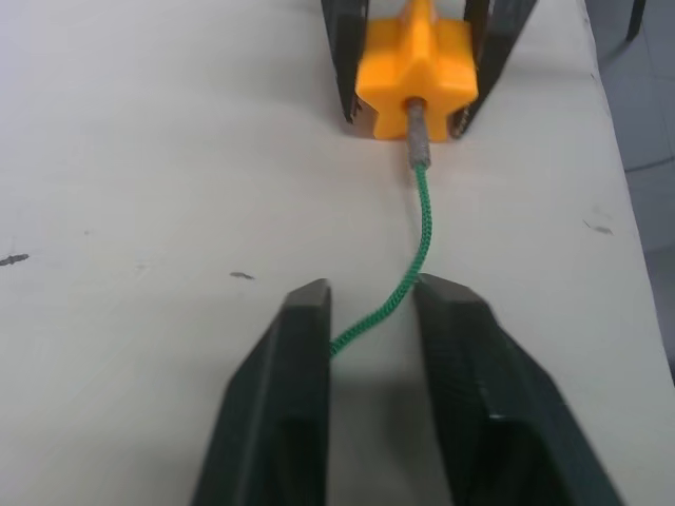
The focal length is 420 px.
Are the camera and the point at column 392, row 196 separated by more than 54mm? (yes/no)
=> yes
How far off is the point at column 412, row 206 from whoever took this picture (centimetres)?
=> 11.6cm
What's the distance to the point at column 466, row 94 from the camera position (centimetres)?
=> 10.8cm
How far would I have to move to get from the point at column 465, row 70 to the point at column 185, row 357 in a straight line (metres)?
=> 0.103m
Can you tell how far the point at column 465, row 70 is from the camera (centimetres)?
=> 11.0cm
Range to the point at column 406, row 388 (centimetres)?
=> 9.2cm
